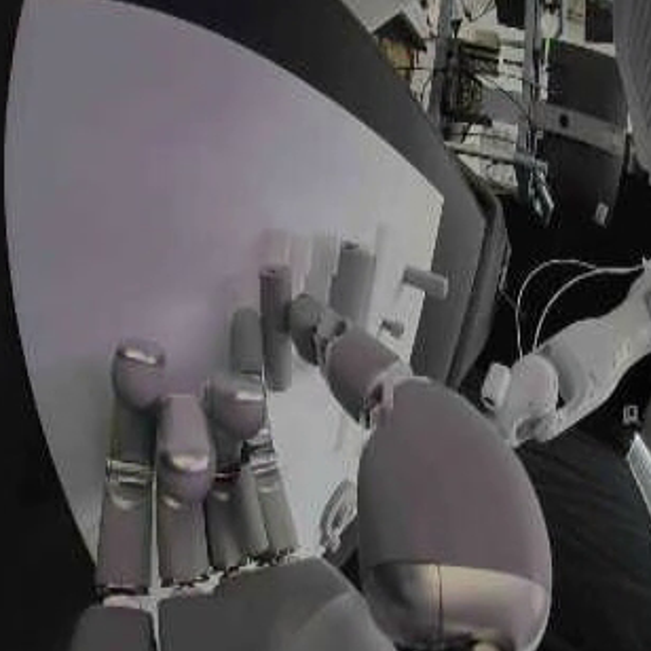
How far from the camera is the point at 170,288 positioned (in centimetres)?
10.6

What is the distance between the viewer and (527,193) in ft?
3.535

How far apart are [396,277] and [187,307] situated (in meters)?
0.195

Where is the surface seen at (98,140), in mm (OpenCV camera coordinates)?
(-73, -54, 71)

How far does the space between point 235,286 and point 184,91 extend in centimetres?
7.3

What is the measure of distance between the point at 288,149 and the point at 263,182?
0.022m

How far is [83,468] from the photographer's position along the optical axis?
0.085 m

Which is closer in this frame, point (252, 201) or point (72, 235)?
point (72, 235)

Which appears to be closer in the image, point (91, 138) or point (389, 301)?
point (91, 138)

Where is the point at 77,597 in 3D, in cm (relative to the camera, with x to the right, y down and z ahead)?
(-13.6, 11.2, 8.5)

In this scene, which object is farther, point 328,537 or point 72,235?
point 328,537

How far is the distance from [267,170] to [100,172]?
0.245 feet

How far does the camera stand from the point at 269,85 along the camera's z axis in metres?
0.119

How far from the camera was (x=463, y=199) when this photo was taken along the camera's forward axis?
16.99 inches

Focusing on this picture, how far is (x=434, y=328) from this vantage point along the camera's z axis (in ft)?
1.481

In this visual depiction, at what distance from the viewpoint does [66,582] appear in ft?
0.263

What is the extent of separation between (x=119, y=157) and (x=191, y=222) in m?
0.036

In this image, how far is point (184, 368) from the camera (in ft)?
0.389

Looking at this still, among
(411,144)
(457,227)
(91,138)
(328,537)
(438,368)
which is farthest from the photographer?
(438,368)

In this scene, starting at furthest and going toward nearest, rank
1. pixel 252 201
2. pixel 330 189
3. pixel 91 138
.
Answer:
pixel 330 189, pixel 252 201, pixel 91 138

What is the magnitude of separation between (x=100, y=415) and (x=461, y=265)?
1.853 feet

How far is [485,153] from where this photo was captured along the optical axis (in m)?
0.963

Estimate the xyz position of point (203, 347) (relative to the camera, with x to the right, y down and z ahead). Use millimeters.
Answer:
(-56, 7, 125)
